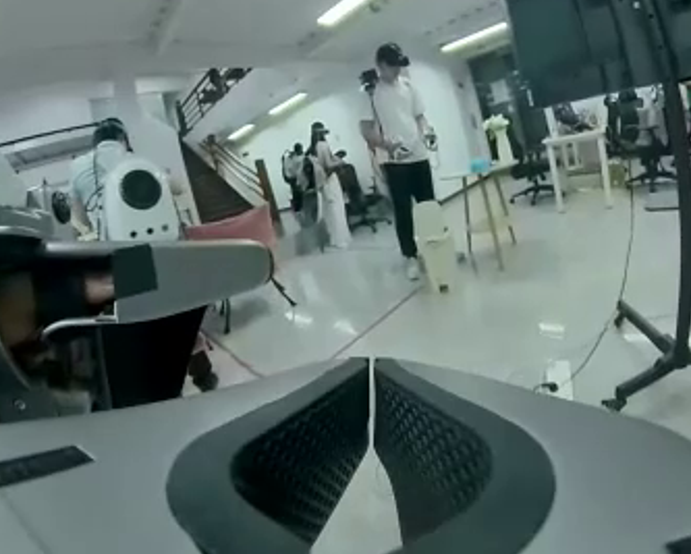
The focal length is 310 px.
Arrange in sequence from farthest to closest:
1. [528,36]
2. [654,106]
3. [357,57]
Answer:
[357,57]
[654,106]
[528,36]

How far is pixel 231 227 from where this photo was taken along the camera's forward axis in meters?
2.155

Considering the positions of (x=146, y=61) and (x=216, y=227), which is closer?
(x=216, y=227)

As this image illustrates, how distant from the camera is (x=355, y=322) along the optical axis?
6.717 ft

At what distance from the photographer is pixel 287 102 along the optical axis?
4.660 metres

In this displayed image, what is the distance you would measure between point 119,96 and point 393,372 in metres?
3.909

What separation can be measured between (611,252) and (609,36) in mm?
1569

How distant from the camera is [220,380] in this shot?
181.0 cm

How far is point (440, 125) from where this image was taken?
14.995 ft

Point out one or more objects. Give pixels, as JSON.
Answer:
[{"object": "screen stand", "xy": [685, 274]}]

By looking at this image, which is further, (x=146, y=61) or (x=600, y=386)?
(x=146, y=61)

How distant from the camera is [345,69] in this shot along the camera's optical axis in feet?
14.501

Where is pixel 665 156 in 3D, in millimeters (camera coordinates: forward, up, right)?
(2234, 1086, 3419)

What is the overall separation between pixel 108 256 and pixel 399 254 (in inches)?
121.33

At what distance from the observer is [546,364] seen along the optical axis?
1.163 m

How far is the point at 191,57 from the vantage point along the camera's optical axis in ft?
9.558

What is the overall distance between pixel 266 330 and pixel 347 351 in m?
0.785

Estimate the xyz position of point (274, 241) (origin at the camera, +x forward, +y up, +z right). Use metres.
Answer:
(2.536, 0.274, -0.573)
